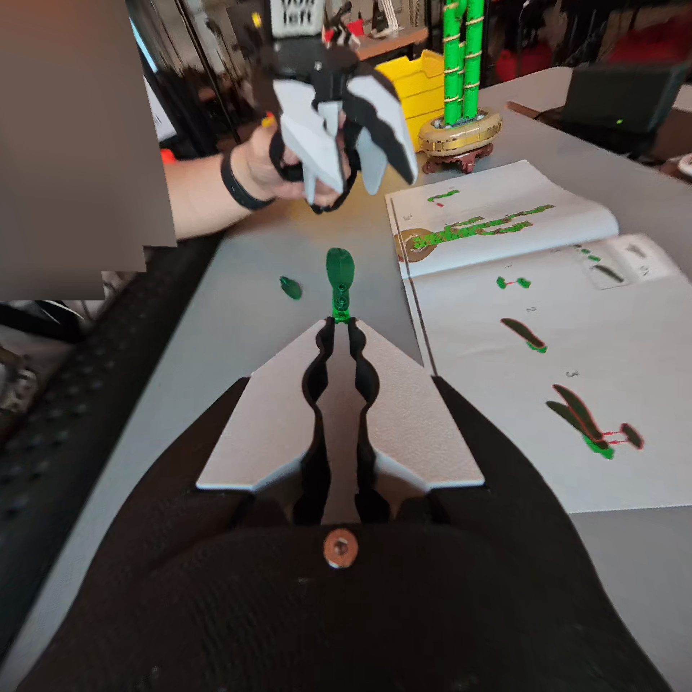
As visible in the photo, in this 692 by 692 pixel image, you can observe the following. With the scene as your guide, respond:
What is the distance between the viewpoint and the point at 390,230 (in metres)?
0.334

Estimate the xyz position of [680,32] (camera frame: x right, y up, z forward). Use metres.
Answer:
(2.363, 2.213, 2.050)

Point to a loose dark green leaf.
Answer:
(290, 287)

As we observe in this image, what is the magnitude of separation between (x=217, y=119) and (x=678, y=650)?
622.9 cm

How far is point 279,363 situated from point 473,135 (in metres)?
0.397

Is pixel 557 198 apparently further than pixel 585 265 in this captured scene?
Yes

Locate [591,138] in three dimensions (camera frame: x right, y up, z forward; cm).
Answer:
(31.4, 26.6, 37.2)

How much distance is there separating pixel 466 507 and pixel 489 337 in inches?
6.51

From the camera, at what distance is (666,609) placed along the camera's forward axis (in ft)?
0.346

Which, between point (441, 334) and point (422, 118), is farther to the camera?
point (422, 118)

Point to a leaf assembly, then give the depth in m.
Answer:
(340, 277), 0.155 m

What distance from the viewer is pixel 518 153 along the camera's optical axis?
0.386 metres

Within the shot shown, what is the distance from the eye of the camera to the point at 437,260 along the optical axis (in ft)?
0.864

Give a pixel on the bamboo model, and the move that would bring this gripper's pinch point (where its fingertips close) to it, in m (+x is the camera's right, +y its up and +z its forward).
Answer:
(460, 112), offset (0.147, 0.283, 0.216)

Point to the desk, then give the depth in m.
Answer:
(243,299), 0.309 m

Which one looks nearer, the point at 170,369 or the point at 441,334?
the point at 441,334

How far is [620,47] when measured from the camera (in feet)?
7.195

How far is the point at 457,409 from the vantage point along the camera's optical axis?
0.083 metres

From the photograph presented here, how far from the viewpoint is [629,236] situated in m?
0.218

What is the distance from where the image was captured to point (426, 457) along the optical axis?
7.0 centimetres

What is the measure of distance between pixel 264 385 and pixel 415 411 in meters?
0.047
